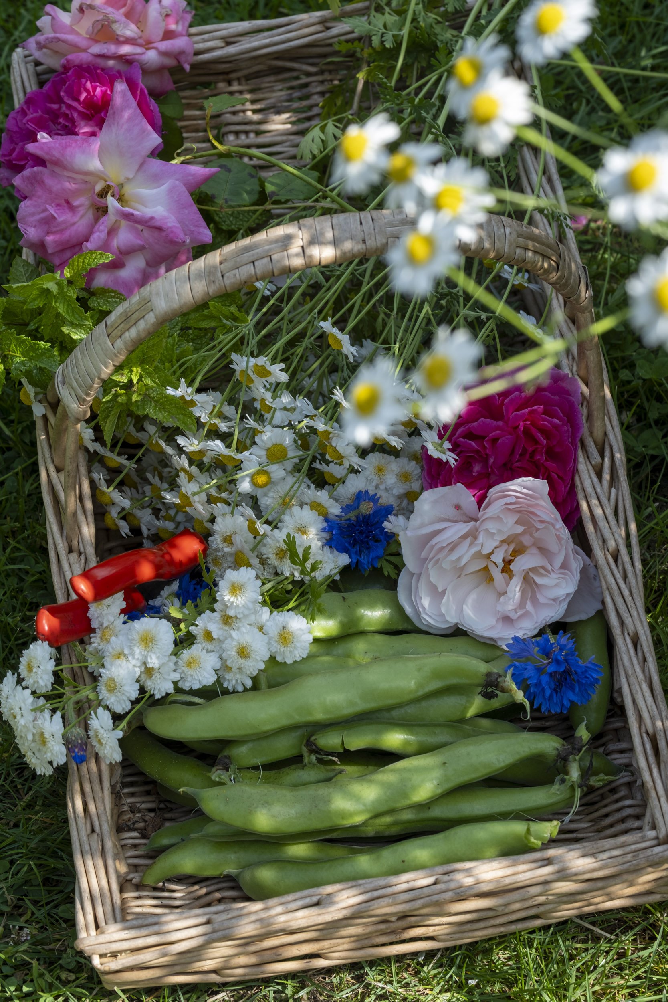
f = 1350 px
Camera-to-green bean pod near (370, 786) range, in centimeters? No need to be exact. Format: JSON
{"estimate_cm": 58}
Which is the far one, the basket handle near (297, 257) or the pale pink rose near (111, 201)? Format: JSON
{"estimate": "pale pink rose"}
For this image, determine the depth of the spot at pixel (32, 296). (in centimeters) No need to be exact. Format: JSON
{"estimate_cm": 60}
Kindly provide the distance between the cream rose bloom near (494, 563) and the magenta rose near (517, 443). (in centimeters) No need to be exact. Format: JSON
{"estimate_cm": 6}
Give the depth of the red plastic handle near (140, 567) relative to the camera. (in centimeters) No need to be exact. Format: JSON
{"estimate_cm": 60}
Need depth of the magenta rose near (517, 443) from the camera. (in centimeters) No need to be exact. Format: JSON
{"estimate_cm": 62}
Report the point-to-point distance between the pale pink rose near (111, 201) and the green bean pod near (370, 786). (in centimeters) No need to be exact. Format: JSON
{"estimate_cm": 29}
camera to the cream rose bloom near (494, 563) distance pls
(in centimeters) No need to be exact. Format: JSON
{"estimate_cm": 62}
